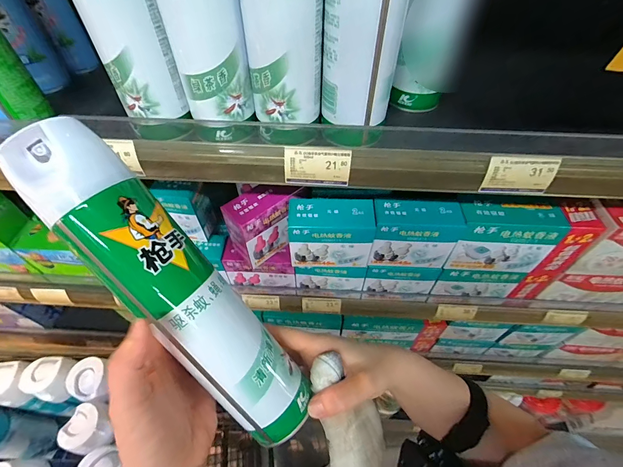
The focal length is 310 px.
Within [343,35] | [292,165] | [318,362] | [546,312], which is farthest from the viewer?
[546,312]

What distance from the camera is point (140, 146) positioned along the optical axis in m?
0.314

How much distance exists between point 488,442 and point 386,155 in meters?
0.310

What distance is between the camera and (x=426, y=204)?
1.350 ft

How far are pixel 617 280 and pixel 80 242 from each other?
683 mm

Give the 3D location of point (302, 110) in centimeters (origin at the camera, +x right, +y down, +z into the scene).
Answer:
(-0.9, -11.4, 29.0)

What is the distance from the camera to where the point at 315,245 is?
1.394 feet

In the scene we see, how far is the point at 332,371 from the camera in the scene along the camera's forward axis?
0.271 meters

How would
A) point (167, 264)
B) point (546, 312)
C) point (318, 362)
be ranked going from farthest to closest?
point (546, 312)
point (318, 362)
point (167, 264)

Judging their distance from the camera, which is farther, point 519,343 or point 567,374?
point 567,374

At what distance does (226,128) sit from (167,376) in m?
0.222

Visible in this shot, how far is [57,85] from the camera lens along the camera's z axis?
39.9 cm

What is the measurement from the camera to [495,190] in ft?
1.060

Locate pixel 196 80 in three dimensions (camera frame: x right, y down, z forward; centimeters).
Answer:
(-9.9, -13.2, 27.1)

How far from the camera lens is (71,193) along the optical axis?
203 mm

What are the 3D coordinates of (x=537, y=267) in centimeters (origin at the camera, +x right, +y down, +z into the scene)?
(33.7, 5.1, 46.8)

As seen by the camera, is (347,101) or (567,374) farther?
(567,374)

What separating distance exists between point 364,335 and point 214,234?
0.397 meters

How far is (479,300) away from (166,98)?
1.793 feet

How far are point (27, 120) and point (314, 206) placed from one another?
0.325 meters

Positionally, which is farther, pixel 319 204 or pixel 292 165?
pixel 319 204

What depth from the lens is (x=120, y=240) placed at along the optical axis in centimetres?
20.3

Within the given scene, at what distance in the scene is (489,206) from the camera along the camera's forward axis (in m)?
0.414
